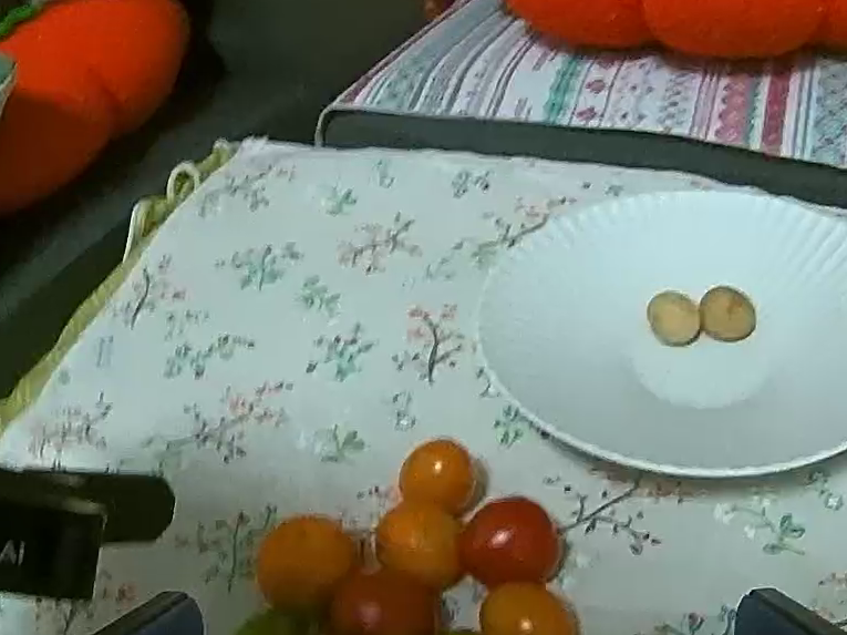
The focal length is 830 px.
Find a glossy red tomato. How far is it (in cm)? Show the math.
Location: (508, 540)
Edge pixels: (460, 545), (558, 536)
Apparent size = √((558 - 460)² + (545 - 536)²) = 98 px
True size ≈ 3.7 cm
Distance = focal length × true size / apparent size = 830 × 3.7 / 98 = 31.3 cm
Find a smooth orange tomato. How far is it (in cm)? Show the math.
Location: (527, 624)
Edge pixels: (479, 626), (576, 626)
Apparent size = 576 - 479 = 97 px
True size ≈ 3.5 cm
Distance = focal length × true size / apparent size = 830 × 3.5 / 97 = 29.9 cm
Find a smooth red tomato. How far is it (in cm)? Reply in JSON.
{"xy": [379, 614], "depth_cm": 29.0}
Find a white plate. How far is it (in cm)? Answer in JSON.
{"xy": [828, 365], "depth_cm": 36.0}
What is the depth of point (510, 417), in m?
0.389
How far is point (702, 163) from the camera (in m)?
0.509
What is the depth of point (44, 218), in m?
0.536
